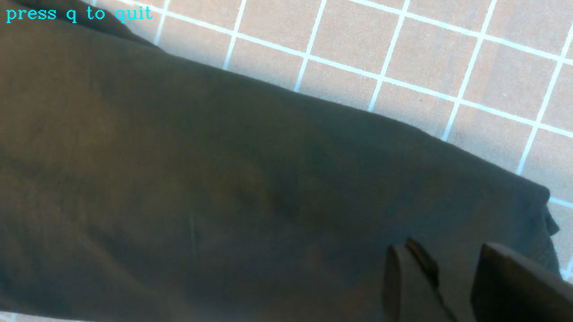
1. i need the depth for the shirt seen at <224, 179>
approx. 22.8 centimeters
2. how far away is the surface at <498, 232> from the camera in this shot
approx. 22.0 centimeters
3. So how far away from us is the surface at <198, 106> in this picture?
approx. 23.3 centimeters
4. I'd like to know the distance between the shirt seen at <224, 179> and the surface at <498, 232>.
approx. 15.3 centimeters
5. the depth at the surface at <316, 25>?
approx. 23.7 centimeters
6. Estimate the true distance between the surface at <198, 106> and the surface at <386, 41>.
approx. 11.4 centimeters
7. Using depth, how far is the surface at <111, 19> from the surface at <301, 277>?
approx. 19.4 centimeters
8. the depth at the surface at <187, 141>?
approx. 23.1 centimeters
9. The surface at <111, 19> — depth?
approx. 25.0 centimeters
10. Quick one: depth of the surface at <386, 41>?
approx. 23.3 centimeters
